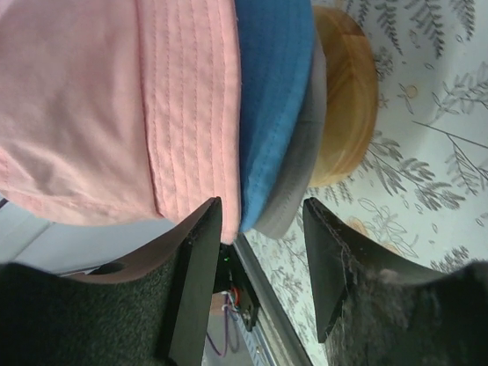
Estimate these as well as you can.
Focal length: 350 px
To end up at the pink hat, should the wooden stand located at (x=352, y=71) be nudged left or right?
Left.

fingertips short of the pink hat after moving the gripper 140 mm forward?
No.

